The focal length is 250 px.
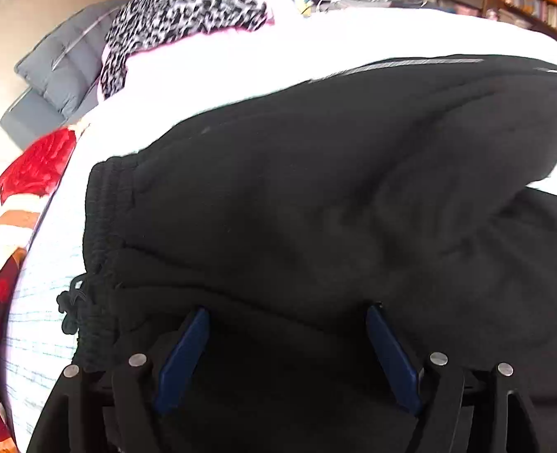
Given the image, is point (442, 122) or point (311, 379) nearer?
point (311, 379)

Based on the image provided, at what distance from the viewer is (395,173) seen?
0.454 feet

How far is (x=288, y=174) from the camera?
15.5 centimetres

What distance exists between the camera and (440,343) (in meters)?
0.090

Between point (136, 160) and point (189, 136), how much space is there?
0.176 ft

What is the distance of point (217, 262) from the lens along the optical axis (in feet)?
0.437

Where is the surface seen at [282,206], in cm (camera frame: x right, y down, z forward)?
(0.2, -1.1, 14.3)

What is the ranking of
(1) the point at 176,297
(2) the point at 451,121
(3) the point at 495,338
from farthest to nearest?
(2) the point at 451,121, (1) the point at 176,297, (3) the point at 495,338

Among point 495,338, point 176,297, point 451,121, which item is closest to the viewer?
point 495,338

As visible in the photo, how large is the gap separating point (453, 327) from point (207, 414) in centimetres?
12.4

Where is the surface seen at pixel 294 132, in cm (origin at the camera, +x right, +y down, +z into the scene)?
(1.1, -6.8, 17.6)

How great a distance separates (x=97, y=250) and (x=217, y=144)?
0.393ft

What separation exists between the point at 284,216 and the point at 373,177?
0.057m

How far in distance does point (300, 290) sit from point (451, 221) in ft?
0.298

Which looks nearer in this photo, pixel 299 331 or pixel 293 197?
pixel 299 331

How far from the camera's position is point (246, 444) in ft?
0.274

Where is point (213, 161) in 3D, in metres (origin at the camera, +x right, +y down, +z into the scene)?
(-0.046, -0.047, 0.174)

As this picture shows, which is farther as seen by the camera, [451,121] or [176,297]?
[451,121]

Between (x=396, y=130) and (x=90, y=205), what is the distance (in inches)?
9.52

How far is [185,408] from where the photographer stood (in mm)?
96

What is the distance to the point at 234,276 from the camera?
4.98 inches

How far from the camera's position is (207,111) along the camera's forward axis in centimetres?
22.3

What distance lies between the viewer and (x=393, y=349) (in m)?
0.076
